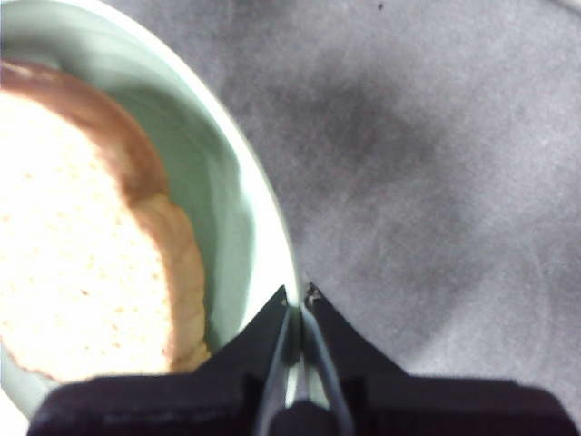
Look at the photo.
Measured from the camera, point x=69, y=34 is 15 cm away.
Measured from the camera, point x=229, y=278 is 17 cm away.
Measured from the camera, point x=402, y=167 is 22 cm away.
